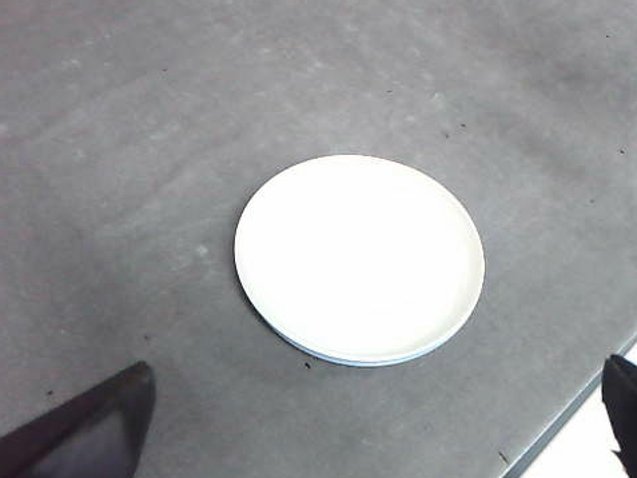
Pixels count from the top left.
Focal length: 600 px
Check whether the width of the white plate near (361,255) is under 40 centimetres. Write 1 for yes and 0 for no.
1
